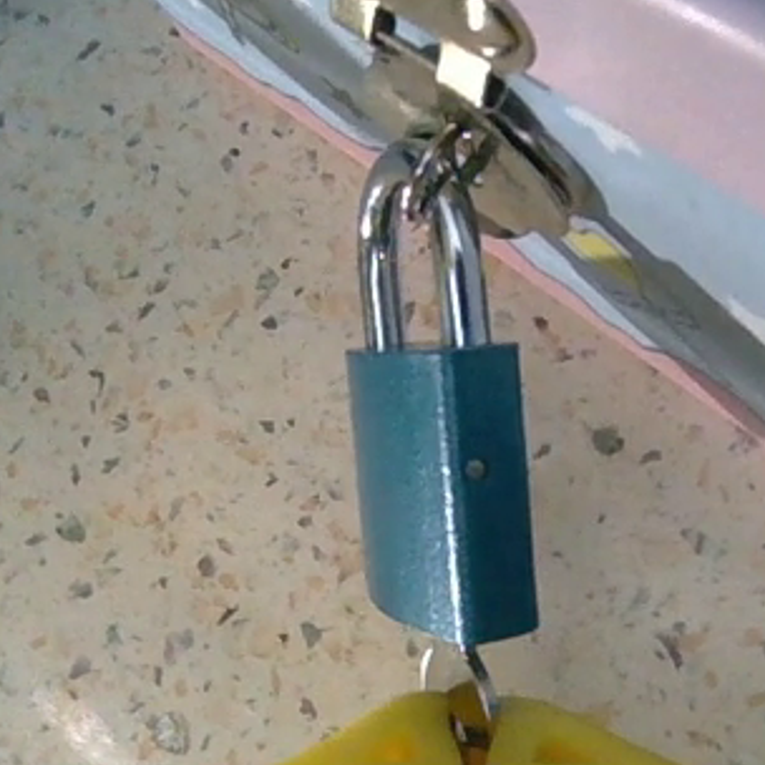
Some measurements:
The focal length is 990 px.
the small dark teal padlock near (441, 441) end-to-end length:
4.2 centimetres.
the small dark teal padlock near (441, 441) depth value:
7.9 centimetres.
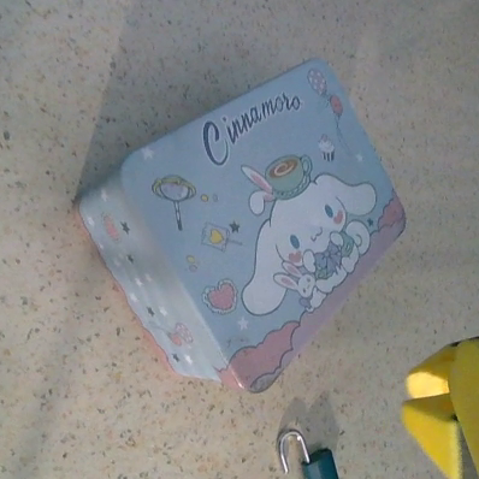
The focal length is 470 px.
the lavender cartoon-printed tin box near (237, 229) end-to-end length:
18.2 centimetres.
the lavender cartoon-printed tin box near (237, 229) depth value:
23.3 centimetres.
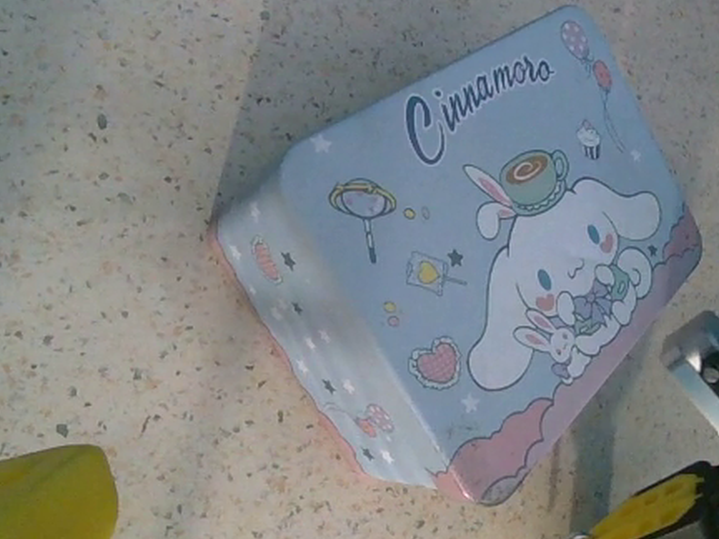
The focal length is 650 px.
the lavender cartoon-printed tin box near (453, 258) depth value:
21.0 centimetres.
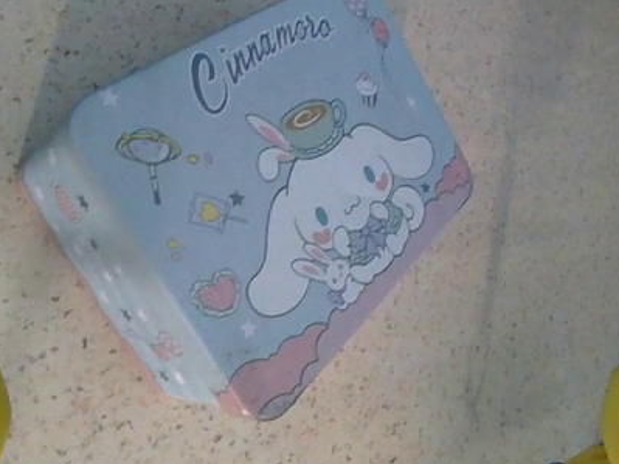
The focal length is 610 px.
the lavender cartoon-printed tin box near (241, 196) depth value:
22.0 centimetres.
